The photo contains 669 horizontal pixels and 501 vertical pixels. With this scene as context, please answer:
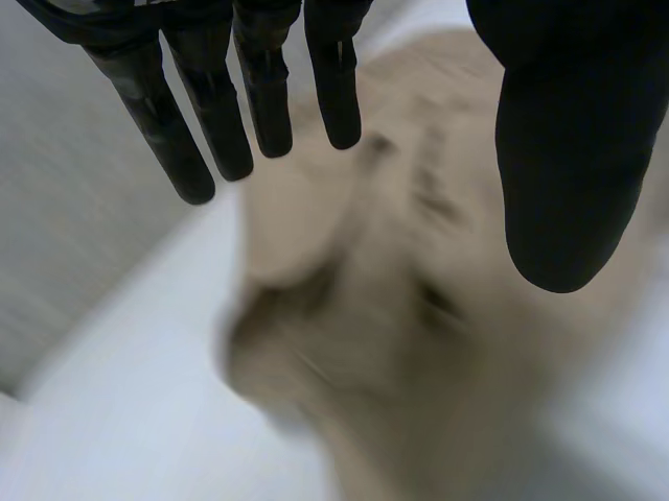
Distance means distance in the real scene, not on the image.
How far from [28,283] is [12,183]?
0.16 meters

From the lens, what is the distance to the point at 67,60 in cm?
59.2

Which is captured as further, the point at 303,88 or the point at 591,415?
the point at 303,88

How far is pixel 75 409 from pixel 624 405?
58.9 cm

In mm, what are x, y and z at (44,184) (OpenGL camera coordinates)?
(-441, 106, -616)

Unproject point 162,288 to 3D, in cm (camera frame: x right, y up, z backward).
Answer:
(-25.6, -5.1, -60.5)

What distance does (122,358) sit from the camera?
0.54 m

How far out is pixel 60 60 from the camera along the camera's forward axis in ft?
1.93

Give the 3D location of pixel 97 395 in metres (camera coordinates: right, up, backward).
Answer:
(-0.302, -0.179, -0.516)

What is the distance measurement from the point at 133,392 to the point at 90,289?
28.5 centimetres

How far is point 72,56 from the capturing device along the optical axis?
1.952ft

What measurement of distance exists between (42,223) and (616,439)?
749 millimetres

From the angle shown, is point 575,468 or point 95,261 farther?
point 95,261

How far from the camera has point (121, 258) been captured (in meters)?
0.70

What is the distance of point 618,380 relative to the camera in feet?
0.92

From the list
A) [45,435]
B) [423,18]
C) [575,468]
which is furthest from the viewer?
[423,18]

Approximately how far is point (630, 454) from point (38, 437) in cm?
64.1

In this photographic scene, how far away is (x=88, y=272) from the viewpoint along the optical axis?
2.217ft

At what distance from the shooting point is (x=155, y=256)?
0.72 meters

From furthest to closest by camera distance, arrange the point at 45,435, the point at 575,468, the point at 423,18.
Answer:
the point at 423,18 → the point at 45,435 → the point at 575,468

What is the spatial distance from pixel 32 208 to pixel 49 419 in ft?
1.02

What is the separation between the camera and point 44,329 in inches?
26.15

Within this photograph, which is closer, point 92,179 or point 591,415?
point 591,415
